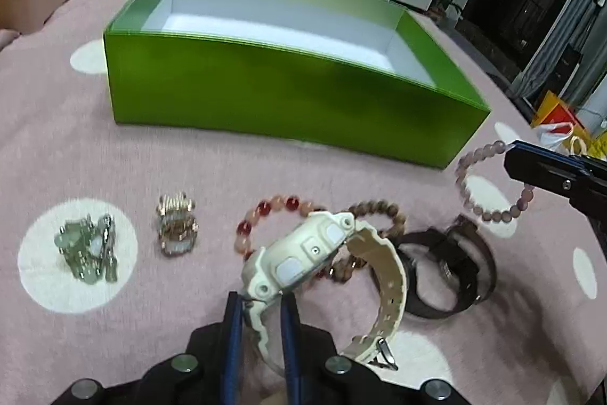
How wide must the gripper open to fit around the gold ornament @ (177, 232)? roughly 0.9 in
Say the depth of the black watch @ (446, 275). roughly 7.7 in
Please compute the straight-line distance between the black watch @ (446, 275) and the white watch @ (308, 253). roughly 5.8 in
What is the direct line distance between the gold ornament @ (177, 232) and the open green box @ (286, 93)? roughly 4.3 in
